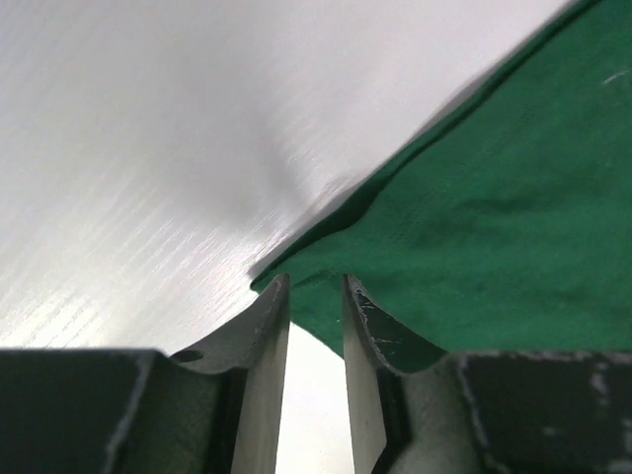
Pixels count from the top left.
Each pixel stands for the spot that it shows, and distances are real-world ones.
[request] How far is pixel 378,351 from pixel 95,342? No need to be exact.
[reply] 148 millimeters
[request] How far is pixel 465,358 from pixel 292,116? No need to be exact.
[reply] 131 millimeters
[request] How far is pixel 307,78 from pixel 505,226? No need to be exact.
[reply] 120 millimeters
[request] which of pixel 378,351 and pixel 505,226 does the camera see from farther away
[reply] pixel 505,226
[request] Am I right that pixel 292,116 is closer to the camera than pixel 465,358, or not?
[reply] no
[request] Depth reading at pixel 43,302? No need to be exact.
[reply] 159 millimeters
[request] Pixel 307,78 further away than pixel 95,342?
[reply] no
